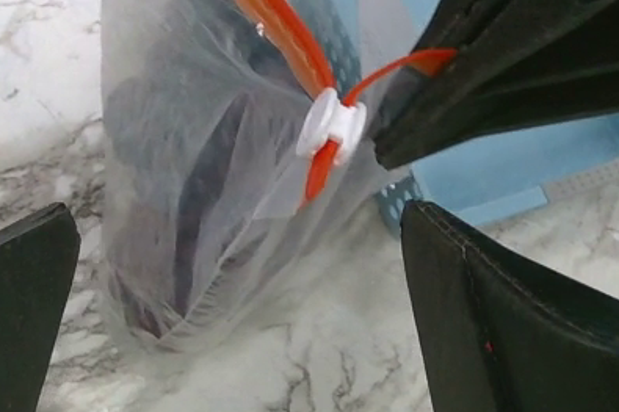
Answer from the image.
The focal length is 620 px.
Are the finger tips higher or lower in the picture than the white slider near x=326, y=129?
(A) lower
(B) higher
(A) lower
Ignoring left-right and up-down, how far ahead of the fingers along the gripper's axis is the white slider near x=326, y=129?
1.6 centimetres
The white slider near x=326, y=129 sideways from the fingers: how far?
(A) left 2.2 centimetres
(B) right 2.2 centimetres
(B) right 2.2 centimetres
